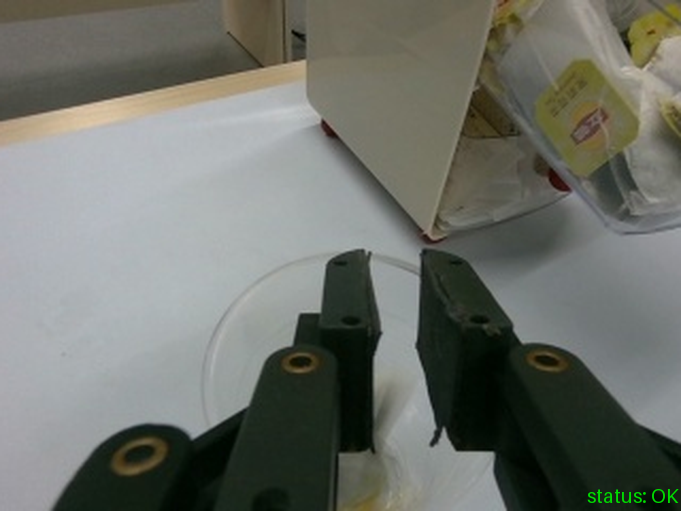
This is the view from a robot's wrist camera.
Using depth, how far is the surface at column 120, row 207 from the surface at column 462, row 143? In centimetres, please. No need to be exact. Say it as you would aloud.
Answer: Twenty centimetres
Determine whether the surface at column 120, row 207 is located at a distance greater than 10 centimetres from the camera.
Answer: Yes
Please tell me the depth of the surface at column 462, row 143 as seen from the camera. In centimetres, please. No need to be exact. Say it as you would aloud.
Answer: Twenty-one centimetres
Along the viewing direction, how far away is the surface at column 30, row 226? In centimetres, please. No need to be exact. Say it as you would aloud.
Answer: Twenty-six centimetres
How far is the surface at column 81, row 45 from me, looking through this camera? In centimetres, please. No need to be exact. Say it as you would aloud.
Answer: One hundred eighty-three centimetres
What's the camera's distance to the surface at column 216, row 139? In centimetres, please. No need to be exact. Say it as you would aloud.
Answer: Thirty-three centimetres
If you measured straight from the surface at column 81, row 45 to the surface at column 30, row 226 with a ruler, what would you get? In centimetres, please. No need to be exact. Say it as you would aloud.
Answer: One hundred ninety-five centimetres
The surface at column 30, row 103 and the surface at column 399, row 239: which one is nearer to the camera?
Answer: The surface at column 399, row 239
